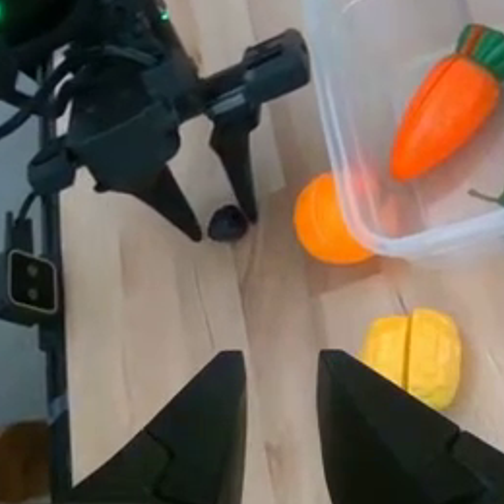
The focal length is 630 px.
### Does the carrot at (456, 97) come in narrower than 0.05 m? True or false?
true

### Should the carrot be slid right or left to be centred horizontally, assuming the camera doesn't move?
left

